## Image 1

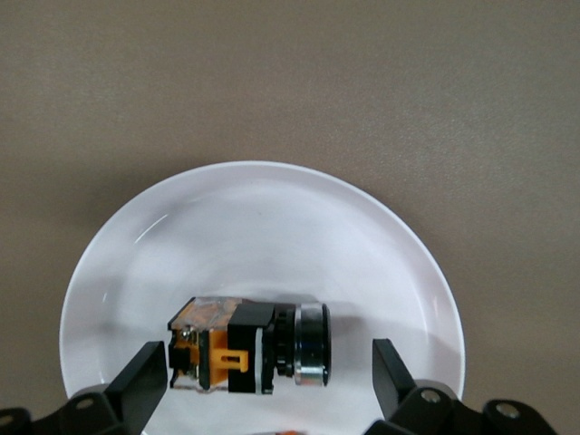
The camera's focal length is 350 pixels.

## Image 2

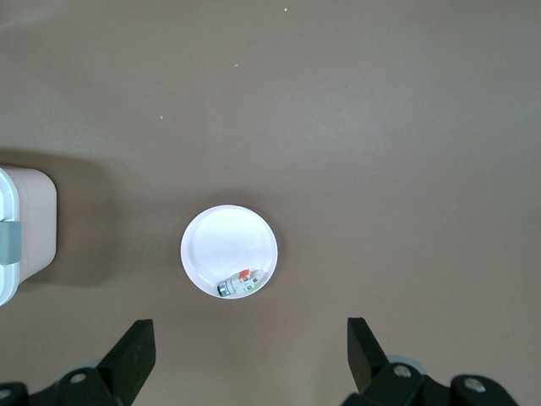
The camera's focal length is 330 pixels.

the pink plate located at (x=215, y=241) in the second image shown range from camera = 63 cm.
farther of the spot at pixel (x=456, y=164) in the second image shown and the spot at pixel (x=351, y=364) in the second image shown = The spot at pixel (x=456, y=164) in the second image shown.
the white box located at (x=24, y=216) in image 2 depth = 52 cm.
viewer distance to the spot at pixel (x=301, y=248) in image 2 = 63 cm.
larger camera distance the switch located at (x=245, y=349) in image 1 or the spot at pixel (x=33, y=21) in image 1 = The spot at pixel (x=33, y=21) in image 1.
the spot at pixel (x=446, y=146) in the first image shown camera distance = 16 cm.
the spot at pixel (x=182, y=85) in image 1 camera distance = 16 cm.
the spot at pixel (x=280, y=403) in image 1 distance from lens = 17 cm.
